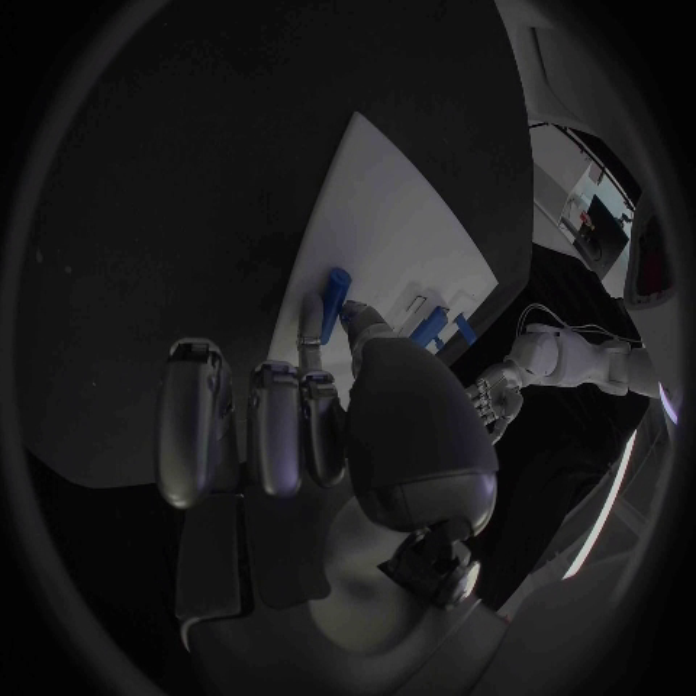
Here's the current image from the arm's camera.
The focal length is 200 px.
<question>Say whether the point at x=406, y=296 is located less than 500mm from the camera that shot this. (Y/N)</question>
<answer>Y.</answer>
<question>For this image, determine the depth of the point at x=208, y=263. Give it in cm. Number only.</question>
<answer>8.8</answer>
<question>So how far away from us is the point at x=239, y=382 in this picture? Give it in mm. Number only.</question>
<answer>171</answer>
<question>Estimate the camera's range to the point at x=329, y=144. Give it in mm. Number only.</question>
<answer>75</answer>
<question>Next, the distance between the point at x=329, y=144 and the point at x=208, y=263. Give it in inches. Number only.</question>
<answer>3.2</answer>
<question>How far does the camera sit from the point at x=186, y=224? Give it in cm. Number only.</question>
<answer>6.9</answer>
